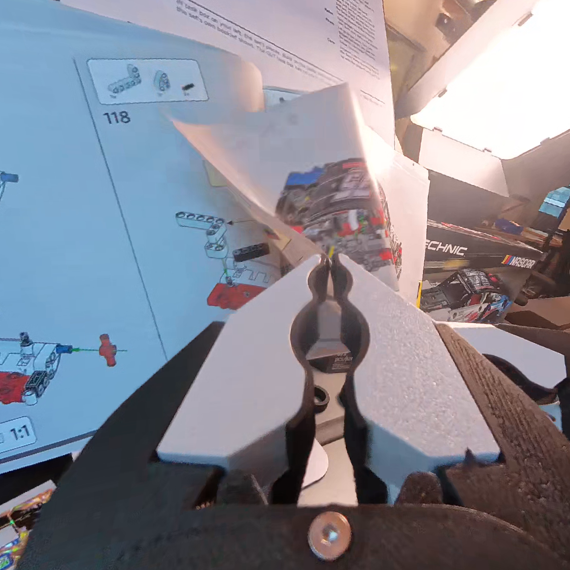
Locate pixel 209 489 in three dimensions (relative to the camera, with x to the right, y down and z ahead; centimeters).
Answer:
(-1.2, 3.4, 6.2)

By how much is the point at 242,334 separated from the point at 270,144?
14.9 centimetres

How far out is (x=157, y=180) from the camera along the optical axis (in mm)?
214

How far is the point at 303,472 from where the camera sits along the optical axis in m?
0.370

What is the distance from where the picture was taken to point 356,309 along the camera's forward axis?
3.94 inches

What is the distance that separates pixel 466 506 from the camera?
0.053m

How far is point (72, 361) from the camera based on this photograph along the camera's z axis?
188 millimetres

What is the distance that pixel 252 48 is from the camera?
274mm

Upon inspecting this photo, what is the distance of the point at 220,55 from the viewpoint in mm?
221

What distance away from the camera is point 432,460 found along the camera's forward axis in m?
0.060

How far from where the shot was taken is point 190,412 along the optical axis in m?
0.075

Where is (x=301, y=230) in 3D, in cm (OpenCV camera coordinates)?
(1.1, -2.9, 19.1)

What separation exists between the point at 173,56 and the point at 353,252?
0.149 meters

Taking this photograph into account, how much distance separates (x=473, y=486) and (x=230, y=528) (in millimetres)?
39

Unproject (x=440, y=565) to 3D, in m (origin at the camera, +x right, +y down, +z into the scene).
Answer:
(0.021, 0.037, 0.044)
